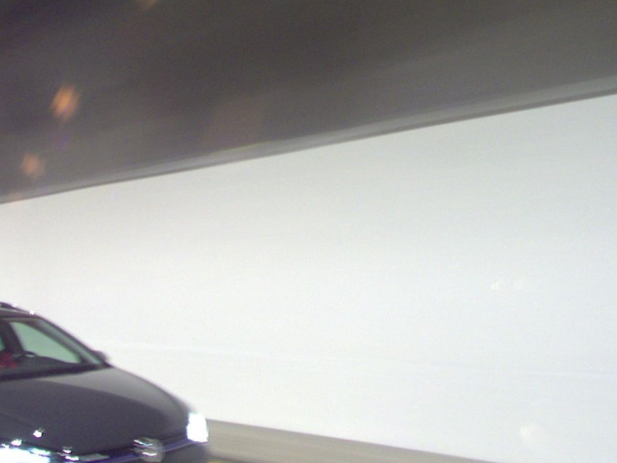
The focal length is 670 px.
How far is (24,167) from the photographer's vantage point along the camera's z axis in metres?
9.81

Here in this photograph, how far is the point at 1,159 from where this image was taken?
9.99 meters

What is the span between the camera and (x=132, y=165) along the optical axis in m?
8.57

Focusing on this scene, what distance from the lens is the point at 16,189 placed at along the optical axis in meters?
10.1

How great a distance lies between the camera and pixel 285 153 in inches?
292

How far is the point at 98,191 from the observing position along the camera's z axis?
358 inches

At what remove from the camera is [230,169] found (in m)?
7.86

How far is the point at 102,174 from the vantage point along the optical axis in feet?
29.4

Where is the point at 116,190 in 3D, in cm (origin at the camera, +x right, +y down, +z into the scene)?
(-262, -55, 893)

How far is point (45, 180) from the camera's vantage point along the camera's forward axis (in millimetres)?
9627

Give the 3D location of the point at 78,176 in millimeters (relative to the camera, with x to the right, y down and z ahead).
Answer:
(-3277, -773, 9252)
